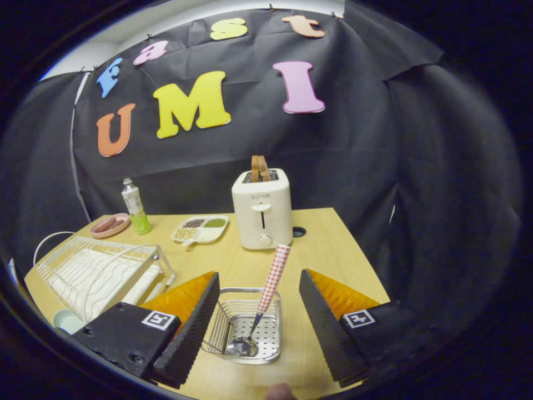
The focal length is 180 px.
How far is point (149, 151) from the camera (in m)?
0.675
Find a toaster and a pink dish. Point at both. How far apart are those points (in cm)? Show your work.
Toaster: at (261, 198), depth ≈ 33.7 cm
Pink dish: at (120, 217), depth ≈ 66.0 cm
Gap in the image plane ≈ 67.7 cm
Depth gap = 66.0 - 33.7 = 32.3 cm
Straight-line distance = √(gap in the image plane² + depth gap²) = √(67.7² + 32.3²) = 75.0 cm
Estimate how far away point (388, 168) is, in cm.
61.1
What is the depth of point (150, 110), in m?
0.601
